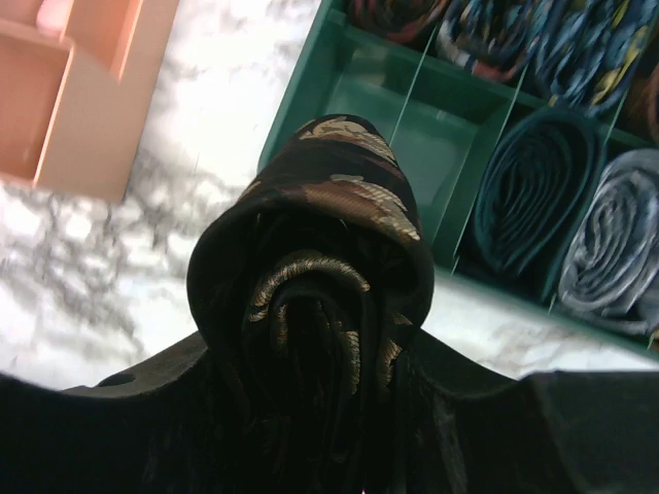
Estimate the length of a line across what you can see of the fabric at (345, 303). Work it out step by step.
Physical span ≈ 5.2 cm
Edges: (205, 339), (432, 282)
Span in pixels = √((432 − 205)² + (339 − 282)²) = 234 px
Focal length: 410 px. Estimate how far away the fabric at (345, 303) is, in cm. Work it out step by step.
Distance from the camera = focal length × physical span ÷ span in pixels = 410 × 5.2 ÷ 234 = 9.1 cm
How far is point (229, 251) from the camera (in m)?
0.087
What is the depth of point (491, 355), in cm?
30.6
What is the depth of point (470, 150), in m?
0.298
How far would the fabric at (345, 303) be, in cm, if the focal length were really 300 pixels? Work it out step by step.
Distance from the camera = focal length × physical span ÷ span in pixels = 300 × 5.2 ÷ 234 = 6.7 cm
